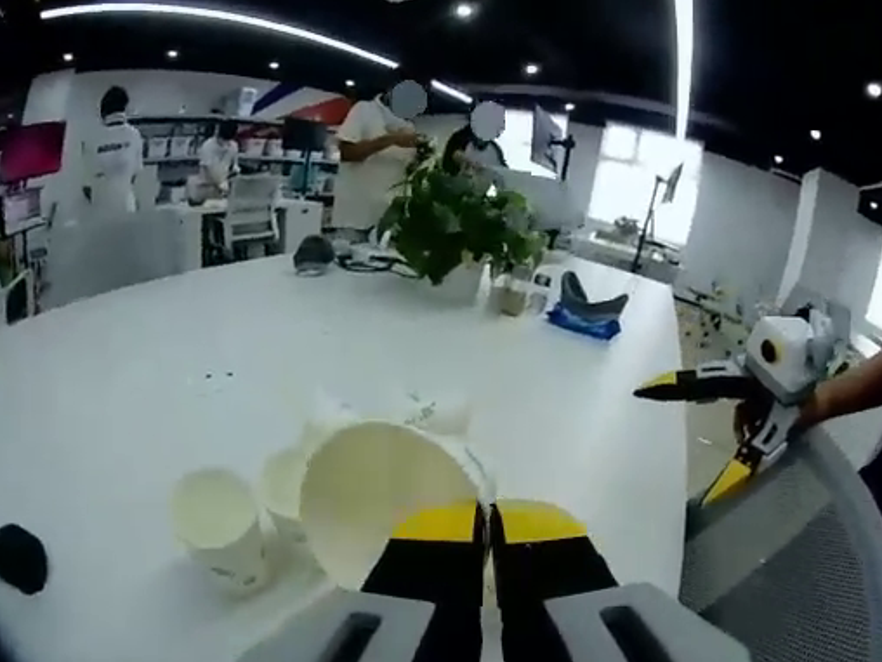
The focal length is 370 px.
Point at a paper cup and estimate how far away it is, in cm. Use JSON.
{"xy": [377, 471], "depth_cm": 11.9}
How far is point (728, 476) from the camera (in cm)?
24.1
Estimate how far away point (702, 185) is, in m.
4.202
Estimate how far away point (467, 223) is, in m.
0.774
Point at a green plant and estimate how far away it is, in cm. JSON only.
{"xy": [443, 223], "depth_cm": 74.3}
